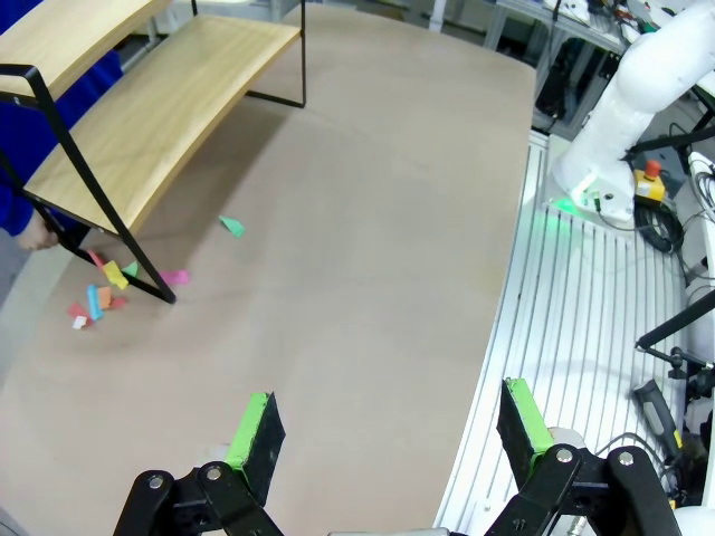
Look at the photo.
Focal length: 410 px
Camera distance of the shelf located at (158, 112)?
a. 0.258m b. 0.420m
b
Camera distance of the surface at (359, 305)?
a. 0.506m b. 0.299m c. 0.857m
a
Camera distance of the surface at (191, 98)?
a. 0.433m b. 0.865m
a
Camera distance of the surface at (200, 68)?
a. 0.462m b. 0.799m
a
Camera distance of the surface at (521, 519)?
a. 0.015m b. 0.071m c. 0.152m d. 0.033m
b
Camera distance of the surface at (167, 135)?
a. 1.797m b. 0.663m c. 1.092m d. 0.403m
d
